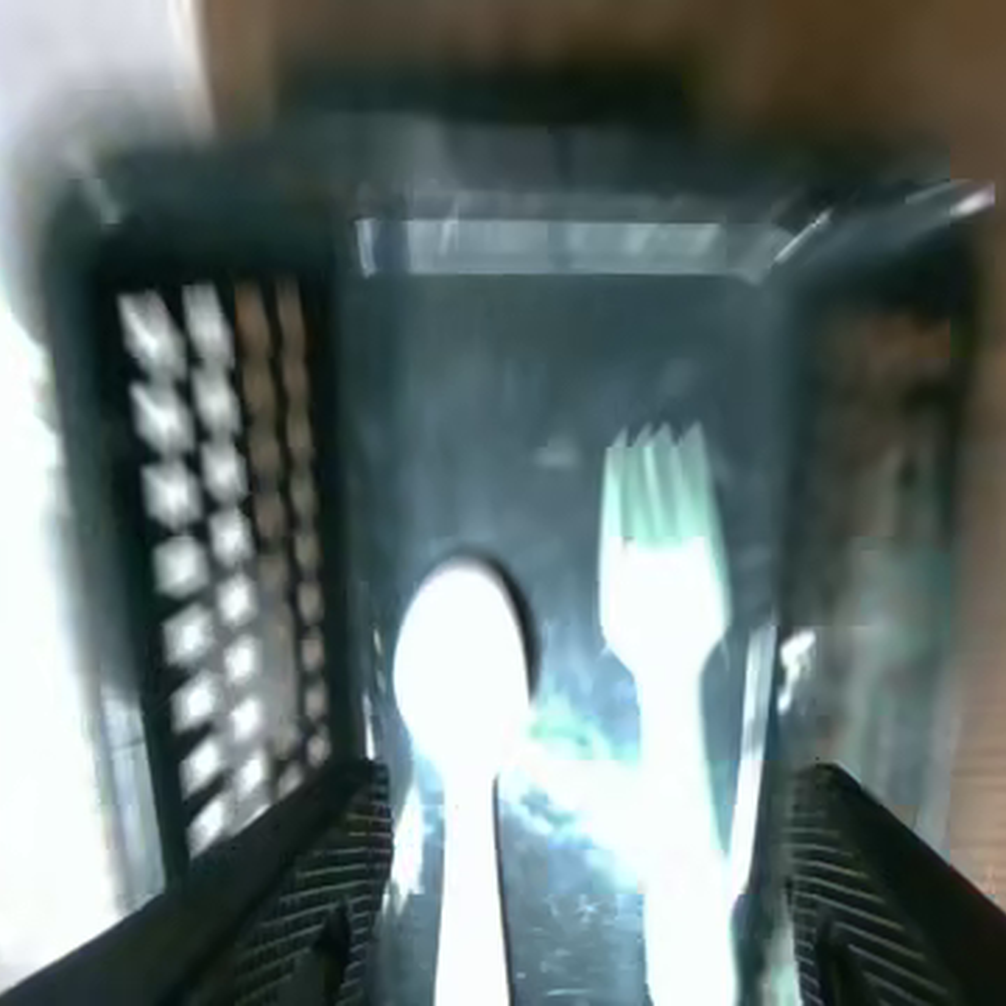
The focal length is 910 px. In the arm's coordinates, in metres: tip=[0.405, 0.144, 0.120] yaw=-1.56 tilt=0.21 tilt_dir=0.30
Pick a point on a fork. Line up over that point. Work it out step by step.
Fork: pixel (663, 577)
Where the gripper would land: (619, 524)
Gap right in the image ≈ 0.011 m
Gap up in the image ≈ -0.013 m
Image right, in the arm's axes = (cos(yaw), sin(yaw)) = (cos(-1.56), sin(-1.56)) = (0.011, -1.000)
Image up, in the arm's axes = (-sin(yaw), cos(yaw)) = (1.000, 0.011)
Move = gap right × image right + gap up × image up = 0.011 × (0.011, -1.000) + (-0.013) × (1.000, 0.011) = (-0.013, -0.011) m
New position = tip + move = (0.405, 0.144) + (-0.013, -0.011) = (0.392, 0.133) m
Length of the move = √((-0.013)² + (-0.011)²) = 0.017 m
Lined up to begin with (within 0.02 m)? 0.017 < 0.02, so yes
